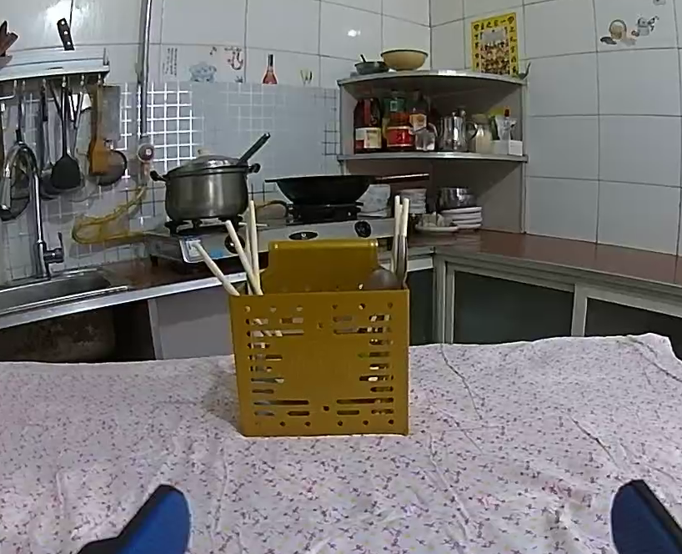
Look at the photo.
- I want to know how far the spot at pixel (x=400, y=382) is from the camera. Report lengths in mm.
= 435
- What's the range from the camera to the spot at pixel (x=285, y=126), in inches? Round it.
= 76
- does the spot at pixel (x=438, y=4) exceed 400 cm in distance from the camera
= no
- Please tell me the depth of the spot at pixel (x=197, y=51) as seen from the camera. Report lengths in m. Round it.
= 1.66
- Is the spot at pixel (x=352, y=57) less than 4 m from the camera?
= yes
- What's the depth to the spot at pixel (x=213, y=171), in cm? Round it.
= 135
